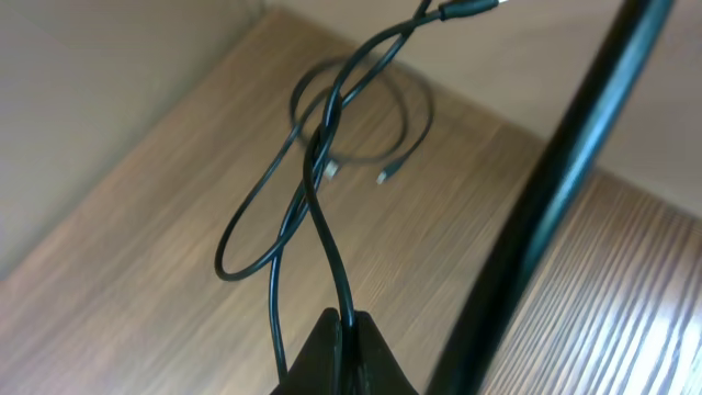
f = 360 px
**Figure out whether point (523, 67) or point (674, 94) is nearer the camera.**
point (674, 94)

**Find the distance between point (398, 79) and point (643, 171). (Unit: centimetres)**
29.5

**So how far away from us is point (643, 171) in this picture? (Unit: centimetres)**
36.9

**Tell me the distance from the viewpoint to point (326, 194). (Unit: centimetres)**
43.0

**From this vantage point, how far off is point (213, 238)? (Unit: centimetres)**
42.6

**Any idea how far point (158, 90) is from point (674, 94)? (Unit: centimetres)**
56.3

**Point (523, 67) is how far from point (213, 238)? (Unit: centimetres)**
39.1

